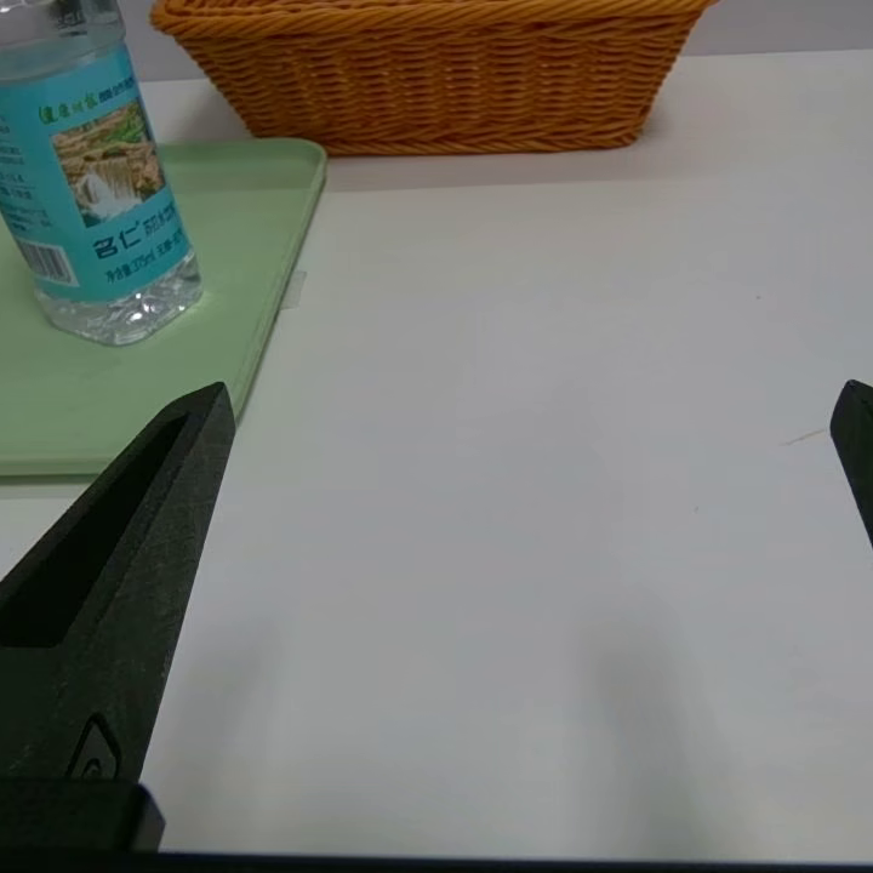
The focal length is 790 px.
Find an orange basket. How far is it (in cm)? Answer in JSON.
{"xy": [377, 76], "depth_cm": 41.1}
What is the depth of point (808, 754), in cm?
18.6
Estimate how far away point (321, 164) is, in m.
0.424
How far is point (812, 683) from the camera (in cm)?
19.9
